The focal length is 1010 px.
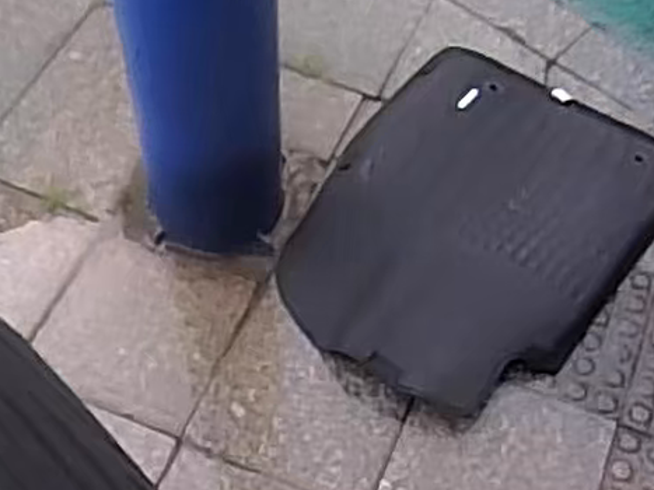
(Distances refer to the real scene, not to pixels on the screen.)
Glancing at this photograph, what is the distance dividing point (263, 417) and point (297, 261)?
0.283 metres

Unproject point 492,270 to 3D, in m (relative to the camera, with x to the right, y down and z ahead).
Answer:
(0.262, 0.041, 1.611)

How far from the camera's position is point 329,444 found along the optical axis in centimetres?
152.2

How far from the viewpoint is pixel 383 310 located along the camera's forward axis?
1621 mm

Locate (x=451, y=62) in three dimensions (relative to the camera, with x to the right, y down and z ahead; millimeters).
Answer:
(239, -351, 1954)

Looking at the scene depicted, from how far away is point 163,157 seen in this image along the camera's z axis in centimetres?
153.7

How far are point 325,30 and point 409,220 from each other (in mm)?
539

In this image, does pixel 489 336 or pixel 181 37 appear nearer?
pixel 181 37

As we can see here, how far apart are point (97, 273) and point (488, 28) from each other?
0.924 metres

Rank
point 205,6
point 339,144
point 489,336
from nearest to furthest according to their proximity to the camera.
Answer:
1. point 205,6
2. point 489,336
3. point 339,144

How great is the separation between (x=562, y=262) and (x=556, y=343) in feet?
0.428

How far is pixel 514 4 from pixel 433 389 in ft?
2.992

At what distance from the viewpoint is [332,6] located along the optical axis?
6.709ft

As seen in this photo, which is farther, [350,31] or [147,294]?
[350,31]

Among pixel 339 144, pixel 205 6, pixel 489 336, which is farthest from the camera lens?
pixel 339 144

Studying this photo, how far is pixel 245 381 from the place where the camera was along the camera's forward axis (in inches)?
62.31

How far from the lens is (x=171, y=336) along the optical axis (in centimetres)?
163.4

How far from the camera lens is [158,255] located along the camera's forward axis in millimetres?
1704

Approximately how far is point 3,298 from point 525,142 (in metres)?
0.944

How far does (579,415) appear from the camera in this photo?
61.72 inches

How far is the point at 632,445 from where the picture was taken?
153.7cm

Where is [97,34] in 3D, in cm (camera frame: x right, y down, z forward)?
(-45.2, -41.5, 199.0)

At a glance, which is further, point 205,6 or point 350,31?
point 350,31
